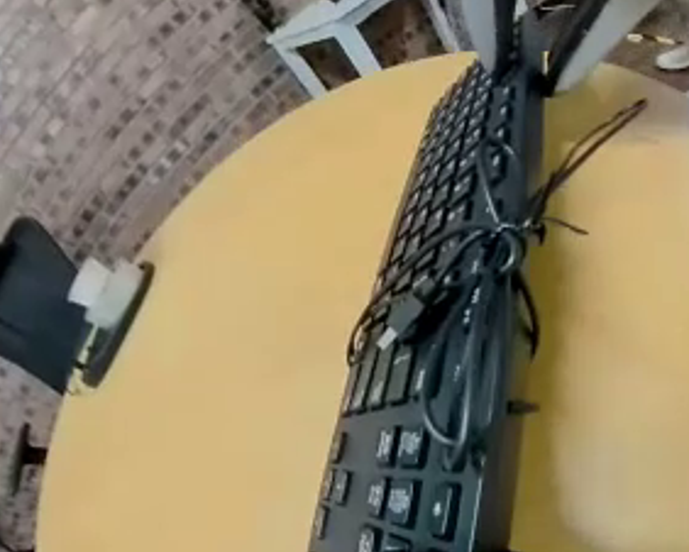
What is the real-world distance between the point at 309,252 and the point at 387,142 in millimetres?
130

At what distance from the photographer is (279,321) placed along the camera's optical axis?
29.6cm

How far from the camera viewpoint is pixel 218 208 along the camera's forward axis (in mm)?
535

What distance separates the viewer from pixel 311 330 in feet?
0.873

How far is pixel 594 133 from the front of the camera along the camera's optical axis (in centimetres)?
21.0

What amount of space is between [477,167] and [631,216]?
0.306 ft

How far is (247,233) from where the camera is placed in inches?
16.65

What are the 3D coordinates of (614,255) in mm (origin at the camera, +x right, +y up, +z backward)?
(130, 17, -154)

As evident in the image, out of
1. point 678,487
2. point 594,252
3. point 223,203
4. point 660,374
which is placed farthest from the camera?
point 223,203

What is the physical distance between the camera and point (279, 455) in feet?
0.726

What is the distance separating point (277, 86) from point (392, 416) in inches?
66.07

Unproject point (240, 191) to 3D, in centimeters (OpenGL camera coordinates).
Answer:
(-13.8, 11.3, -51.6)

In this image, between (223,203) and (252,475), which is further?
(223,203)

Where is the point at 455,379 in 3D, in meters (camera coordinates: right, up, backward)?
(0.033, -0.030, -0.104)

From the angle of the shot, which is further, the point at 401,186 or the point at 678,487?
the point at 401,186

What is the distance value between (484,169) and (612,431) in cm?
12.1

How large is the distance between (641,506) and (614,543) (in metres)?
0.018

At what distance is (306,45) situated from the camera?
59.59 inches

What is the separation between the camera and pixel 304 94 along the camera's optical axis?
161.0 centimetres

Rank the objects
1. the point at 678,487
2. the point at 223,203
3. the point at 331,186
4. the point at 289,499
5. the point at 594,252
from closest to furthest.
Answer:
the point at 678,487
the point at 594,252
the point at 289,499
the point at 331,186
the point at 223,203

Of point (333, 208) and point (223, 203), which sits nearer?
point (333, 208)

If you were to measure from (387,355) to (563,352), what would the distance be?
0.272ft

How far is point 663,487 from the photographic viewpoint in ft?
0.285
